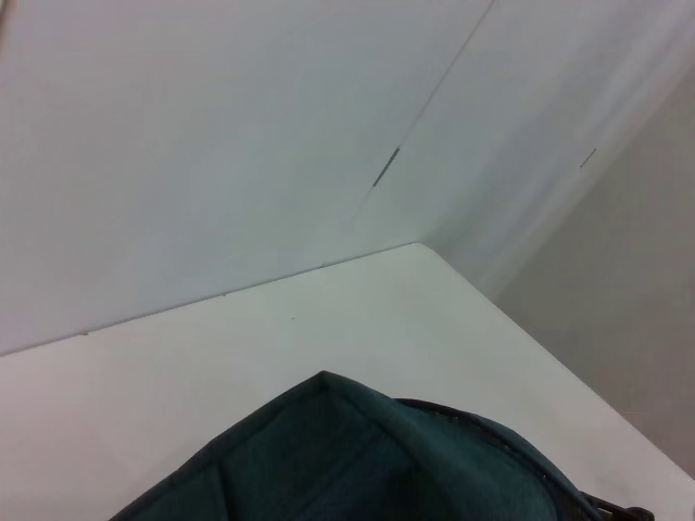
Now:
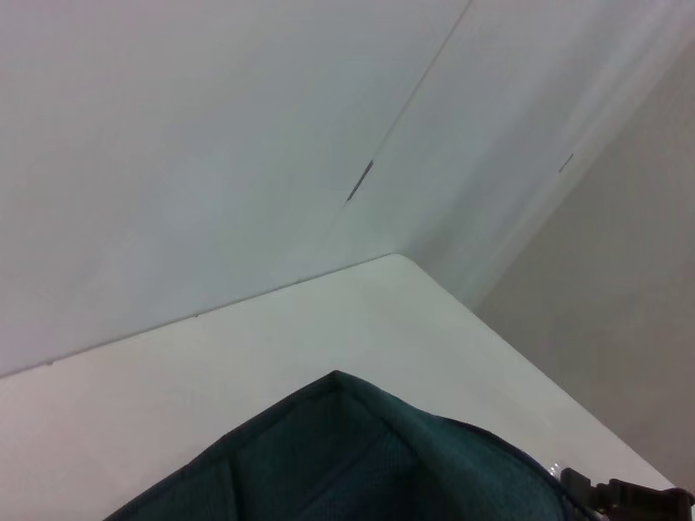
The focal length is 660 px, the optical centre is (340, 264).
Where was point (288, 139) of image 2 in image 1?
[317, 122]
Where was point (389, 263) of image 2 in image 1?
[410, 251]
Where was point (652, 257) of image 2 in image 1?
[672, 255]
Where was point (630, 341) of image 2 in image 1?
[648, 338]
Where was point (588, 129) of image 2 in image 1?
[611, 123]
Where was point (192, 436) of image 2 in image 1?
[219, 411]
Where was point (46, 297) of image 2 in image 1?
[82, 271]
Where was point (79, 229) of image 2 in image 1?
[116, 204]
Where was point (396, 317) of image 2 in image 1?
[417, 305]
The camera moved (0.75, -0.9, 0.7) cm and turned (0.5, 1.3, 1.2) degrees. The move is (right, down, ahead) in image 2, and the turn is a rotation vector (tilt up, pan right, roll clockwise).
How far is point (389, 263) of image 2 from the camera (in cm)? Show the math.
Same point in image 1: (410, 251)
Lens distortion: small
With the camera's turn undone = (410, 251) rotated by (-0.5, -1.3, -1.2) degrees = (395, 255)
Disparity in y = 255 - 263 = -8 px, too small to triangulate
Depth ≈ 81.4 cm
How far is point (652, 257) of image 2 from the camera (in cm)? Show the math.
Same point in image 1: (672, 255)
Lens distortion: small
With the camera's turn undone = (672, 255) rotated by (-0.5, -1.3, -1.2) degrees = (653, 254)
Disparity in y = 254 - 257 = -3 px, too small to triangulate
Depth ≈ 158.1 cm
